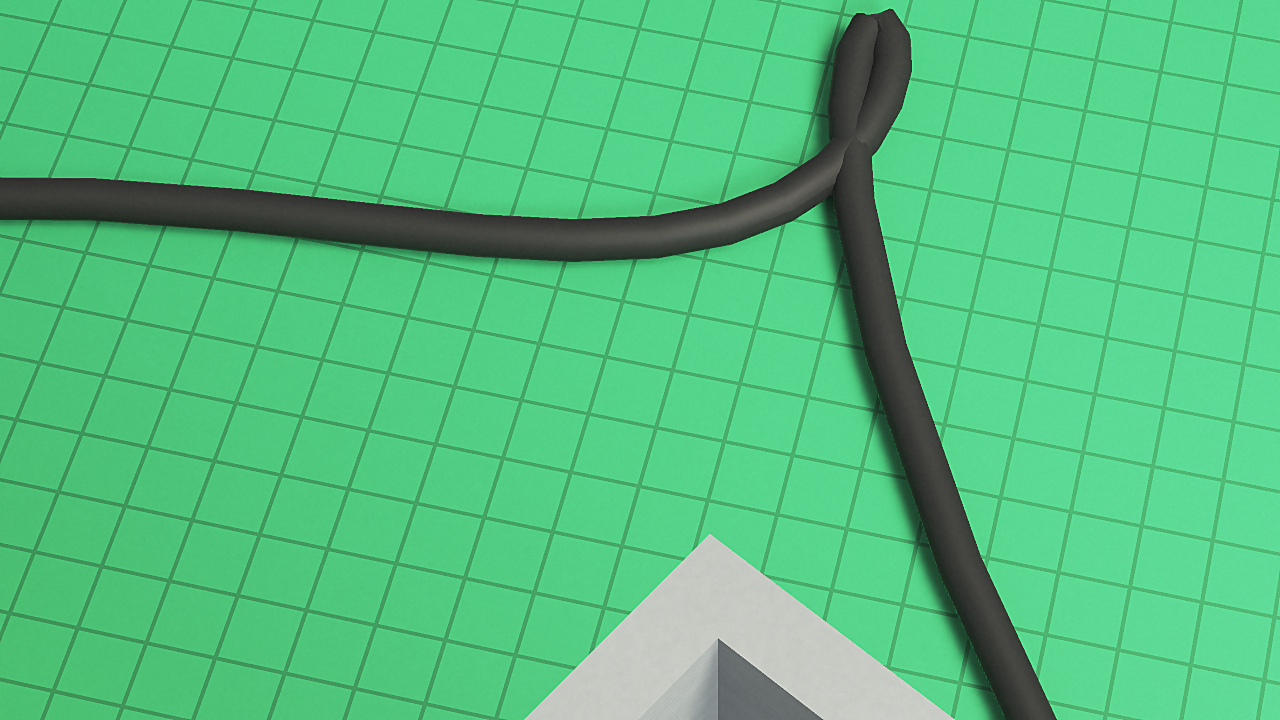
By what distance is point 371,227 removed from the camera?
444 mm

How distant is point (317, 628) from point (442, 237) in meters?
0.06

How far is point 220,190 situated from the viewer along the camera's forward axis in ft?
1.47

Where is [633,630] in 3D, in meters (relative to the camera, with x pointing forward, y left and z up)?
(0.223, 0.000, -0.019)

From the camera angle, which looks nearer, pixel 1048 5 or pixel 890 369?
pixel 890 369

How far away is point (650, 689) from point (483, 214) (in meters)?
0.23

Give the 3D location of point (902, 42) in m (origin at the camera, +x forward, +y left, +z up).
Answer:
(0.460, -0.038, 0.046)

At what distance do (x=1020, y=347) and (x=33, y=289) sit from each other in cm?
13.7

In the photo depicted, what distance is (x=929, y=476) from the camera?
1.378ft

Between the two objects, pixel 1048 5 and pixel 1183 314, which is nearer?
pixel 1183 314

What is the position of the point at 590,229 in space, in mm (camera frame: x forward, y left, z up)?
(442, 7, 18)

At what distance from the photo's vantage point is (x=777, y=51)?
46.6 centimetres

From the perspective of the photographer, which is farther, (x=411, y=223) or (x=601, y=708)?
(x=411, y=223)

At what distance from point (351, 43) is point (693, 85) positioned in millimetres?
51

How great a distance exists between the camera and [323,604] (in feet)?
1.37

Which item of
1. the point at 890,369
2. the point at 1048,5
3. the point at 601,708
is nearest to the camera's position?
the point at 601,708

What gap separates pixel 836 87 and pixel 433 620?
0.326 feet

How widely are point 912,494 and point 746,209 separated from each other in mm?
49

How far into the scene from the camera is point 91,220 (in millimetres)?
451

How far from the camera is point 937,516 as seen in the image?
41.7 cm

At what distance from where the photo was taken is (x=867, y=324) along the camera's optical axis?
434mm

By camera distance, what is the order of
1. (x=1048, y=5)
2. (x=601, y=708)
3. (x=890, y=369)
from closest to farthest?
(x=601, y=708)
(x=890, y=369)
(x=1048, y=5)

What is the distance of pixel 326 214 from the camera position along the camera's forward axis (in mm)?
445
